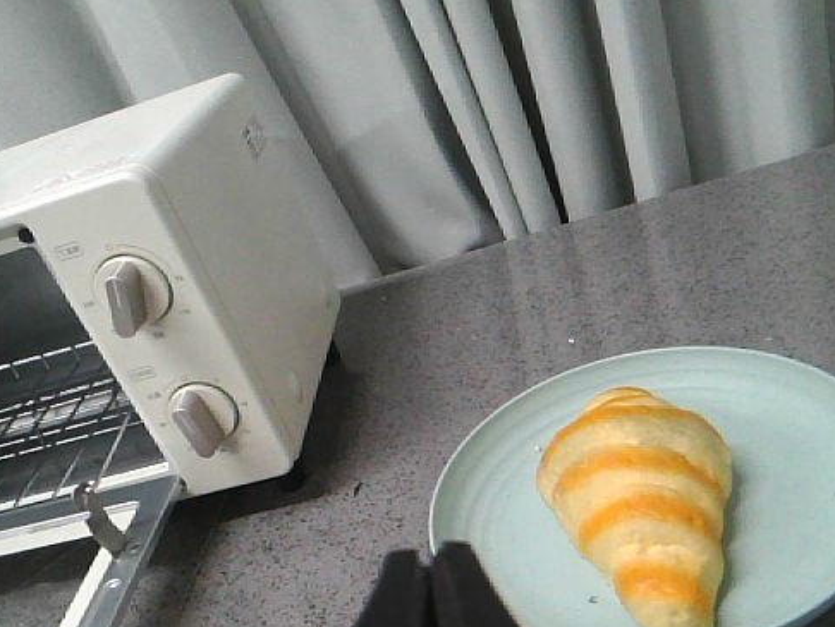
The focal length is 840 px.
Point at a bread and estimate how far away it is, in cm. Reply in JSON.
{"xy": [633, 476], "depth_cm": 34.4}
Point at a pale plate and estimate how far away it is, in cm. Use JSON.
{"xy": [813, 505], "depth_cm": 35.2}
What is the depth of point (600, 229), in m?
0.66
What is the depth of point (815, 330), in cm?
46.2
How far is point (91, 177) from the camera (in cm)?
38.4
